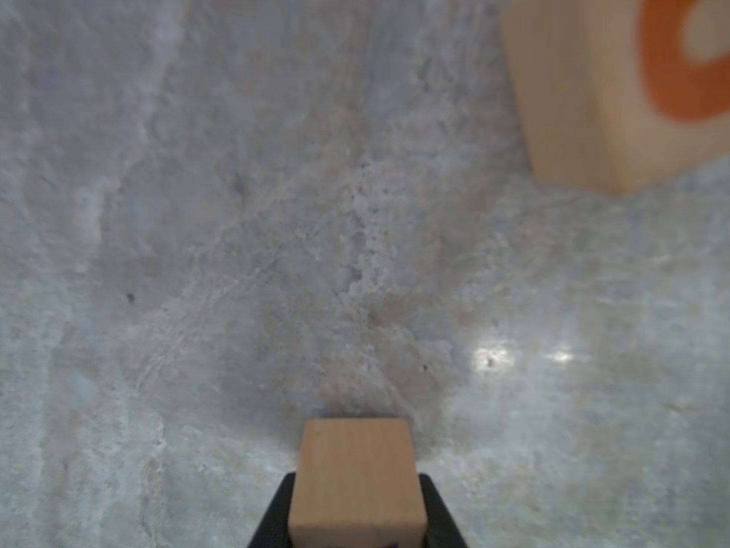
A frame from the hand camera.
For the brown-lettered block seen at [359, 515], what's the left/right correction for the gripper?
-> 2 mm to the left
